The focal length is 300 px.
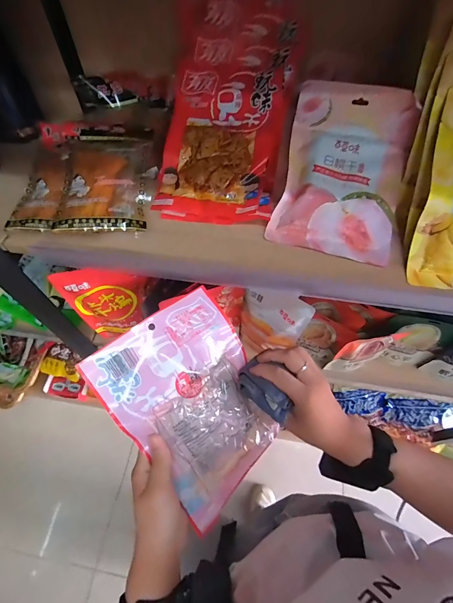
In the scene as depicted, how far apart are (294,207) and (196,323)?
0.221 meters

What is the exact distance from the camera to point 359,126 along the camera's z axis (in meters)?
0.428

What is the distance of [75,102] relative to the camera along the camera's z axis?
57.4 cm

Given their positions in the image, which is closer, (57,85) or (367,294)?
(367,294)

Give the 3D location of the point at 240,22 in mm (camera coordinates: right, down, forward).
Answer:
(21, -401, 426)

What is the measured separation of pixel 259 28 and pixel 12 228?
0.452 m

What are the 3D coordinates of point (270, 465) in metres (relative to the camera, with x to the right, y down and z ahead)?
(0.172, 0.634, 1.151)

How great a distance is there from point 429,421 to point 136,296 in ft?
2.948

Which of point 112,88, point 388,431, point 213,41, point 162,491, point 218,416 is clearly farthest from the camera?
point 388,431

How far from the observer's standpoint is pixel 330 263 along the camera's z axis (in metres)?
0.407

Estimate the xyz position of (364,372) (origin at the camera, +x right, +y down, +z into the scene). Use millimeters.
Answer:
(301, 155, 649)

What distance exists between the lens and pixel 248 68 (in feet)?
1.477

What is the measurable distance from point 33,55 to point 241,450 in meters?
0.714

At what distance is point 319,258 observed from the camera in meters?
0.410

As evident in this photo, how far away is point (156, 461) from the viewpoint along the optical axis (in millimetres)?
312

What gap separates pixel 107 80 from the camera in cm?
52.8

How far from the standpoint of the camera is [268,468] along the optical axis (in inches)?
45.34

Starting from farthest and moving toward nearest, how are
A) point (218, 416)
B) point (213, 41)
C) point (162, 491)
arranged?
point (213, 41), point (218, 416), point (162, 491)

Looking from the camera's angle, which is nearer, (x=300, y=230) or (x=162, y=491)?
(x=162, y=491)

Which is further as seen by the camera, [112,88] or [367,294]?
[112,88]

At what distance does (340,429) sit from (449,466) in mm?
125

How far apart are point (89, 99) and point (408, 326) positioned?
2.430 ft

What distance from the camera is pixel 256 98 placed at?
17.98 inches
